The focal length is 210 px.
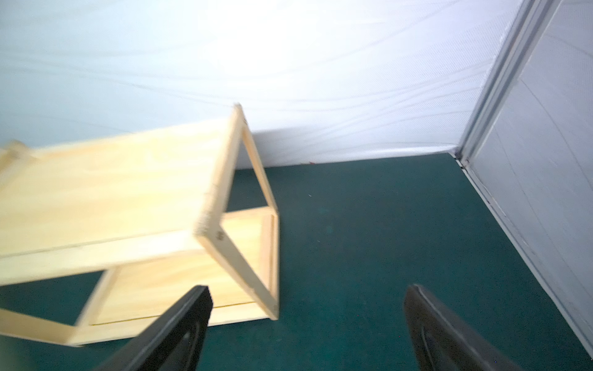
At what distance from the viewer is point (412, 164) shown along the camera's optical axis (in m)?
0.499

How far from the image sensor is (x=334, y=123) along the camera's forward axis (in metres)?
0.479

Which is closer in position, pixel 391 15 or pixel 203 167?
pixel 203 167

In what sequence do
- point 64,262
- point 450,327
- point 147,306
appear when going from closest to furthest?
point 450,327 < point 64,262 < point 147,306

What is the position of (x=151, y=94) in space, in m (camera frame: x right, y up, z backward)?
(-0.311, 0.166, -0.427)

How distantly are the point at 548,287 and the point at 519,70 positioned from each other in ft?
1.083

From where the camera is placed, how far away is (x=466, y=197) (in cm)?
42.2

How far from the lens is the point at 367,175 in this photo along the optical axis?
0.489 meters

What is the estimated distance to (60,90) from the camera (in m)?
0.417

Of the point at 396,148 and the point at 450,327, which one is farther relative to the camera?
the point at 396,148

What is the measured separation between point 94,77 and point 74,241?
390 millimetres

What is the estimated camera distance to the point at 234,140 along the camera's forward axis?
0.807ft

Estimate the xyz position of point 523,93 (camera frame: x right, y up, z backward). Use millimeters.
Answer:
(385, 142, -361)

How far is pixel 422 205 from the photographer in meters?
0.419

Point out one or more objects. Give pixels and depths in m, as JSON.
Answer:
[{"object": "shelf", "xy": [128, 192], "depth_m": 0.207}]

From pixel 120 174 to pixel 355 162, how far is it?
44.3cm

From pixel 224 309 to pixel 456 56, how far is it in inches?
22.31

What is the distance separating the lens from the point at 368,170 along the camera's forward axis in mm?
497
